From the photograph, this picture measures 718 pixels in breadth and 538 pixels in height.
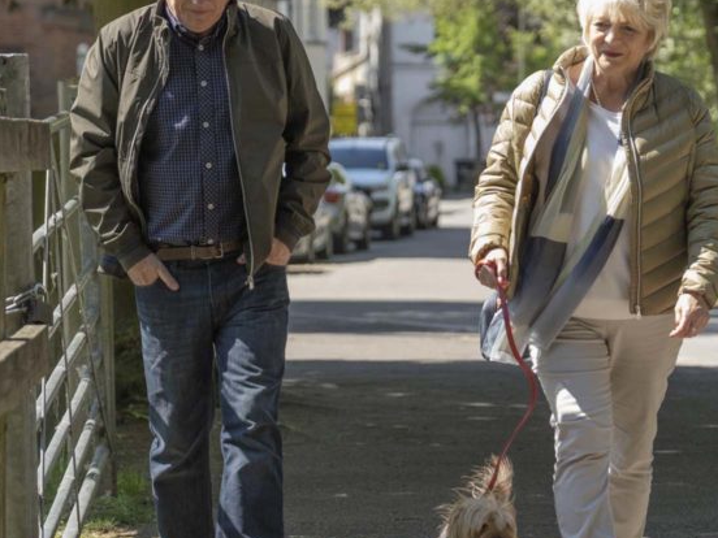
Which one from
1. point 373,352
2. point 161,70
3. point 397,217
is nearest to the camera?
point 161,70

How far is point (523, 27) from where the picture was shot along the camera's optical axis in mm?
74875

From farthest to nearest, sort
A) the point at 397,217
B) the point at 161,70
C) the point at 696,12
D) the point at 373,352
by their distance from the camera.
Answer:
the point at 397,217 > the point at 696,12 > the point at 373,352 > the point at 161,70

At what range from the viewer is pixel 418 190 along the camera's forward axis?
165 feet

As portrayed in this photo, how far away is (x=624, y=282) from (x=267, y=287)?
38.8 inches

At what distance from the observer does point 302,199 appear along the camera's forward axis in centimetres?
592

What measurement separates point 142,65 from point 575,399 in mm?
1491

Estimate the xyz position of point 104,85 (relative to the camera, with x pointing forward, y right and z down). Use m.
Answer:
(5.84, -0.68, -0.49)

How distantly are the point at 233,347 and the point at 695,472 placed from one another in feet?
12.1

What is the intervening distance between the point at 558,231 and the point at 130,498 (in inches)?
115

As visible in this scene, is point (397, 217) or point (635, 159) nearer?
point (635, 159)

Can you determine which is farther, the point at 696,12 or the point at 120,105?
the point at 696,12

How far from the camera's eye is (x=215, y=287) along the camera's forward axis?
586cm

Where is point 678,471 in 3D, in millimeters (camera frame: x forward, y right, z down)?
(9114, 1347, 853)

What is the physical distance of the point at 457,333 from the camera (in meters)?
18.7

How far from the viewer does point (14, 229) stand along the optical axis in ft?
18.5

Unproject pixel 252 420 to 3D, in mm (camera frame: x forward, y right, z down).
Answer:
(5829, -285, 407)

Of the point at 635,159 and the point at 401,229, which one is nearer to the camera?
the point at 635,159

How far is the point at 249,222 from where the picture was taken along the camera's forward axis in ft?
18.8

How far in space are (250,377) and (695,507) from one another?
2.85m

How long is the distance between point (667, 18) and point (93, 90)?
5.16ft

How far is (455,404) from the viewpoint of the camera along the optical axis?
11.8 metres

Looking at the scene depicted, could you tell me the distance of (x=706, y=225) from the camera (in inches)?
233
